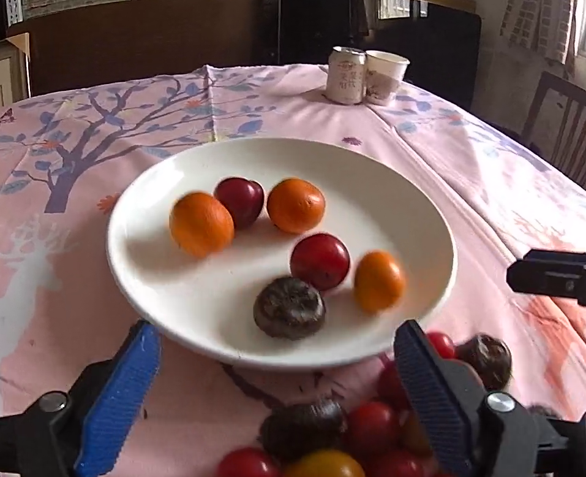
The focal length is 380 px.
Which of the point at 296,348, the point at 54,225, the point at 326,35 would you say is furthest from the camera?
the point at 326,35

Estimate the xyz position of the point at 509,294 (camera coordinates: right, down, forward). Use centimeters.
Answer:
(17.9, 4.7, 27.3)

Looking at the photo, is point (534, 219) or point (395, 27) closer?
point (534, 219)

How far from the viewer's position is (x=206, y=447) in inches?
6.66

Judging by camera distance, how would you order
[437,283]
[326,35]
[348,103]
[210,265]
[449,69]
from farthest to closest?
[449,69] > [326,35] > [348,103] > [210,265] > [437,283]

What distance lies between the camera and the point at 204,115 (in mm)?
514

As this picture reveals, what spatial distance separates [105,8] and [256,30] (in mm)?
533

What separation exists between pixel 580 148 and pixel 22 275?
1.154 m

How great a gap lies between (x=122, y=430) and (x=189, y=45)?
1.288 meters

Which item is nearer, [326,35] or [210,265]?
[210,265]

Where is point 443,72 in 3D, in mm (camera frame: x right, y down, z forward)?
(663, -717, 1443)

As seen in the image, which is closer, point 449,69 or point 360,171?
point 360,171

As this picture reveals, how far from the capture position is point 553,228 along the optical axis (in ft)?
1.168

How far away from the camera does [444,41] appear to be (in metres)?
1.367

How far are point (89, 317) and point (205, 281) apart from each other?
86mm

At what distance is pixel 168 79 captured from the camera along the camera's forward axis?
0.622 m

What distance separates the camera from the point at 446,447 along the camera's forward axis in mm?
72

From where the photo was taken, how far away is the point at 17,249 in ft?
0.851

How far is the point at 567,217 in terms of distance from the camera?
37.8 centimetres

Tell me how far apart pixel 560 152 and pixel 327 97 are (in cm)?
71.1

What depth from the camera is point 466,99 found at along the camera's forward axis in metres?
1.544

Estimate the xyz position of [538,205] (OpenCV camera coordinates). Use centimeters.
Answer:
(30.5, -3.9, 39.4)

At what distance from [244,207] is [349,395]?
15.8 cm
